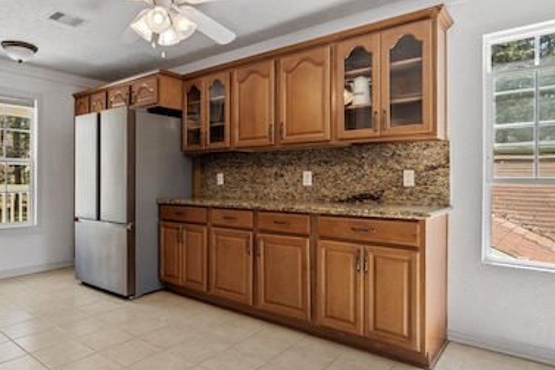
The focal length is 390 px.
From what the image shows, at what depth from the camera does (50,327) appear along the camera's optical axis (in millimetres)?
2779

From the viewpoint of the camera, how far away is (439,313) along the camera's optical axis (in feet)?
9.09

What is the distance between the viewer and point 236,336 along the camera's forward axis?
9.23ft

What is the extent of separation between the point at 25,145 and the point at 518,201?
4.87 meters

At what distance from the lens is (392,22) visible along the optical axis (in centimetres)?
278

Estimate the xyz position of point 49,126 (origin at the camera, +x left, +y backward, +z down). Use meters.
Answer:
(2.80, -4.47, -0.72)

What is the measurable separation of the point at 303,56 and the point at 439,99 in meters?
1.04

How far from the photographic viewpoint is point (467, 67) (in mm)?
2892

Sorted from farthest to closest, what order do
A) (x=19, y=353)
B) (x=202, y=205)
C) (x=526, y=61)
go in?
(x=202, y=205) → (x=526, y=61) → (x=19, y=353)

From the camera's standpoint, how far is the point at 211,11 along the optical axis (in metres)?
3.15

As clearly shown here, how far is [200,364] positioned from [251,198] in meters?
1.81

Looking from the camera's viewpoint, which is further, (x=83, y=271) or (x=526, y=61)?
(x=83, y=271)

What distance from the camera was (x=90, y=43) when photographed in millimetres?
3665

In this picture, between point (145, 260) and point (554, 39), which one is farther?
point (145, 260)

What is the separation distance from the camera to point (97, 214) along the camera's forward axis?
3749 millimetres

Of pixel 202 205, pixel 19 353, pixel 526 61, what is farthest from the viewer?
pixel 202 205

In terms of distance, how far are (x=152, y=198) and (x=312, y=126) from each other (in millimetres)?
1712

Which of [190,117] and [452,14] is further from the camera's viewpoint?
[190,117]

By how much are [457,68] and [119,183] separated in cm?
290

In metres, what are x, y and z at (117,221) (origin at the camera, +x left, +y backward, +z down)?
(1.54, -3.57, 0.35)

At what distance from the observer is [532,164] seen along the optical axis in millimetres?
2756

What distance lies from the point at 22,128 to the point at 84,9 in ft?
7.14

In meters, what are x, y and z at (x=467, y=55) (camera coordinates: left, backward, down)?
(-1.27, -2.89, -0.89)
